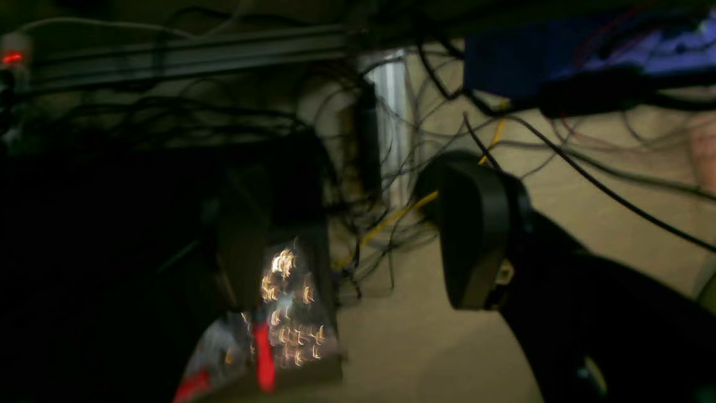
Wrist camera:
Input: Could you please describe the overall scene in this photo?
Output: This is a dim, blurry view of a cluttered area with many tangled dark cables and one yellow cable against a beige surface. Metal rails run along the top and down the middle, and a bluish-purple area is visible at the upper right. Dark gripper parts fill much of the foreground, with a shiny, reflective item and some red pieces at the lower left.
Input: Please tell me the depth of the metal rail at (193, 56) as seen from the camera. Tell me briefly.
Output: Estimated at 452 millimeters.
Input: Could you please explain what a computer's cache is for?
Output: A cache keeps frequently used data close at hand so the computer can get to it more quickly.
Input: For this image, determine the depth of pixel (108, 80). Tell me briefly.
Output: About 458 millimeters.
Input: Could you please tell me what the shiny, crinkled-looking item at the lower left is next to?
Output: A bright red strip.
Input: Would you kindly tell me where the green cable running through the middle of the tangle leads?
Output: The bright cable running through the middle of the tangle is actually yellow, and it passes behind the dark gripper part near the center.
